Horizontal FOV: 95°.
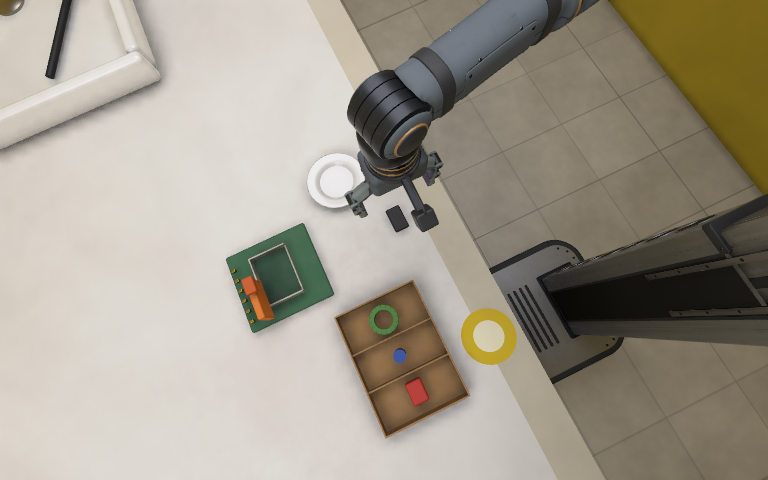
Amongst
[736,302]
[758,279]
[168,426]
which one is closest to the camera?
[758,279]

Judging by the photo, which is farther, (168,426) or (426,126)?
(168,426)

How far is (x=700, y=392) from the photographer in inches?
51.97

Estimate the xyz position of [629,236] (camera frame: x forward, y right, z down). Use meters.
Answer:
(1.467, 1.014, -0.014)

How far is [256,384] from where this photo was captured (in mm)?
653

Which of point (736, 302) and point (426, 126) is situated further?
point (736, 302)

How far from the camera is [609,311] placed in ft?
2.924

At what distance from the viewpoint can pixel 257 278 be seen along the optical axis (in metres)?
0.673

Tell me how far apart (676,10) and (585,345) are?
56.81 inches

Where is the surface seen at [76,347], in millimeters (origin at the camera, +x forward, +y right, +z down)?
(688, -596, 208)

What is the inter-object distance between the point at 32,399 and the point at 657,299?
122.4cm

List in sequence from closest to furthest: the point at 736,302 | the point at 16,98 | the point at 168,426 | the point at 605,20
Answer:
the point at 736,302
the point at 168,426
the point at 16,98
the point at 605,20

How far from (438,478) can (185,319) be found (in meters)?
0.545

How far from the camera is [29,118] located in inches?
29.86

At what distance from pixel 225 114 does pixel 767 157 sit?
6.432 ft

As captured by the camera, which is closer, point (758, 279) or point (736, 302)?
point (758, 279)

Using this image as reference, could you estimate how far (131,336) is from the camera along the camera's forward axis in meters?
0.686

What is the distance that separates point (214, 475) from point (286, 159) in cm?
60.5

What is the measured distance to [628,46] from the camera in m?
1.669

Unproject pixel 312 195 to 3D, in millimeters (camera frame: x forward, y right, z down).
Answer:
(716, -144, -90)

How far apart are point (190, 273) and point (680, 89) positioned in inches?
81.64

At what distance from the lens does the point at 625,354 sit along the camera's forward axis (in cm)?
136.5

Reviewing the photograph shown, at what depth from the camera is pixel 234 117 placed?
785 millimetres
